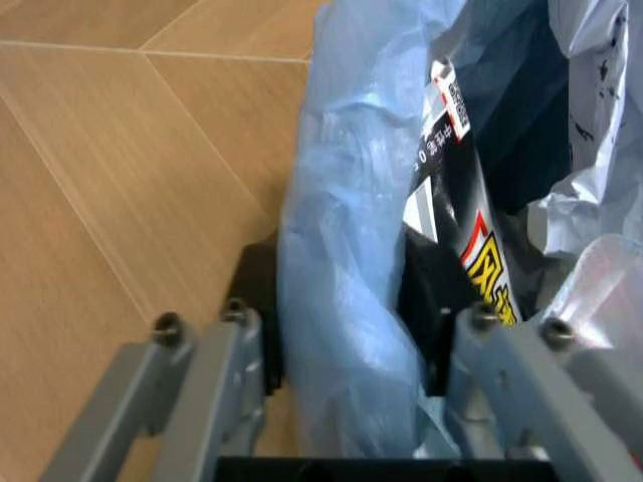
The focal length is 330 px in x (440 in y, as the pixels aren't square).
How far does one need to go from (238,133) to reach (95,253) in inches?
7.27

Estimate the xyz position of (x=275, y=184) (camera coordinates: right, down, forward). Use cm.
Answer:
(-5.2, -5.2, 38.7)

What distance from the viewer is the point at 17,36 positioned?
0.418 m

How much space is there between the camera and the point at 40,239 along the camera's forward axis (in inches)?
13.50

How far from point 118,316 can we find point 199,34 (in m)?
0.289

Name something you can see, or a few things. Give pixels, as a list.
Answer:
- blue bag [342,250]
- printed wrapper [471,231]

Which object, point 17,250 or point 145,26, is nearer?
point 17,250

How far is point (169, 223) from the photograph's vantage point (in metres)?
0.365

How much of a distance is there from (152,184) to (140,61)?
13.7cm

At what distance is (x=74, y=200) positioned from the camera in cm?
36.0

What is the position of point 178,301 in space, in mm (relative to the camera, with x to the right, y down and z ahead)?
(-149, 46, 344)

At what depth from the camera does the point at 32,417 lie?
0.295m

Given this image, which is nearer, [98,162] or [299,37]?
[98,162]

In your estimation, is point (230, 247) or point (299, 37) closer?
point (230, 247)

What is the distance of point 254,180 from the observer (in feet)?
1.269

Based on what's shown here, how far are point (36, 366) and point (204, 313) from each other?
6.03 inches

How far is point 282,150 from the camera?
1.311 feet

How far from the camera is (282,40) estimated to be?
1.454 ft
